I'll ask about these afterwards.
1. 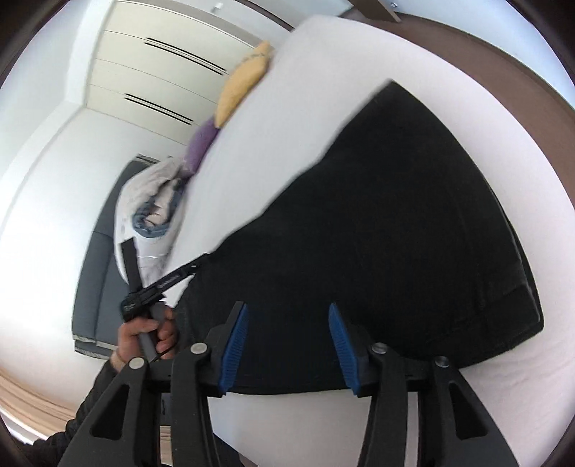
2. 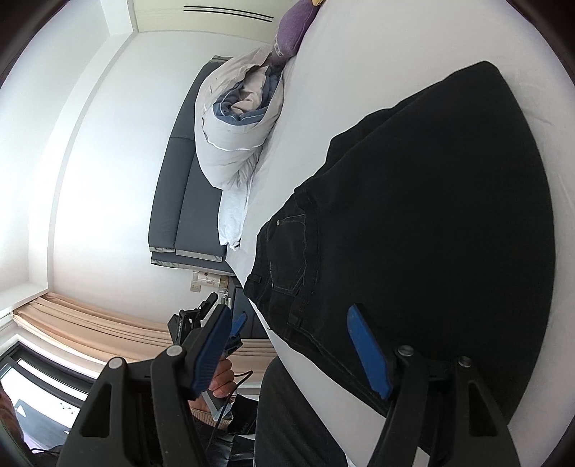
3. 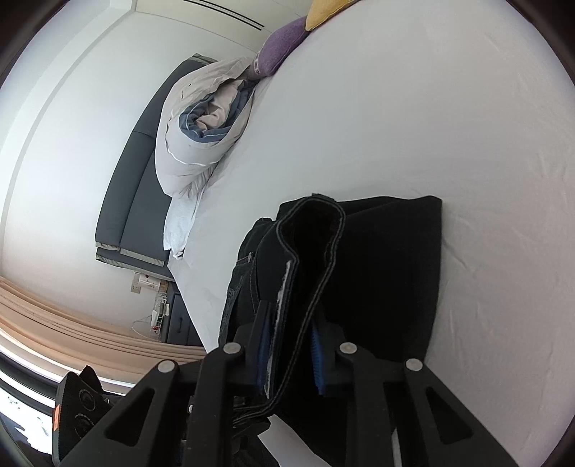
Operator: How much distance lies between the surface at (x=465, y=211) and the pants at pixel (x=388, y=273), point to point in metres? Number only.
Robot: 0.08
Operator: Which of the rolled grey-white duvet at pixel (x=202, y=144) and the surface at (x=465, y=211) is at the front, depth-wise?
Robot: surface at (x=465, y=211)
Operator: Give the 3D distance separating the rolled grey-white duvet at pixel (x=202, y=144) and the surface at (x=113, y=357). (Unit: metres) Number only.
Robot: 1.53
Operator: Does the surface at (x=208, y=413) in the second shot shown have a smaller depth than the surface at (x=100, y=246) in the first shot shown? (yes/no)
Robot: yes
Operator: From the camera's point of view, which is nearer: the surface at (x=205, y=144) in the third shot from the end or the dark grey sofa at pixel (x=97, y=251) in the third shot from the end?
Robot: surface at (x=205, y=144) in the third shot from the end
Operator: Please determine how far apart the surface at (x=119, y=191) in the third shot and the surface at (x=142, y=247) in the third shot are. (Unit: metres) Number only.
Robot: 0.50
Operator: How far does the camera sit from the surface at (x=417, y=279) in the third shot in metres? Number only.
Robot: 0.14
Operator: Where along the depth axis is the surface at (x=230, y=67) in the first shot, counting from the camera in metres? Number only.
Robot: 2.23
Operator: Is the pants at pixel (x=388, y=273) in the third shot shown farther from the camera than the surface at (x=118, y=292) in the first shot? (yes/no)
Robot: no
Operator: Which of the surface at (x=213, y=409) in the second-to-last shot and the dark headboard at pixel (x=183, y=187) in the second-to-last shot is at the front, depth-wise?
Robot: surface at (x=213, y=409) in the second-to-last shot
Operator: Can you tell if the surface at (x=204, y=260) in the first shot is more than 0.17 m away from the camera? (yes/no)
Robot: yes
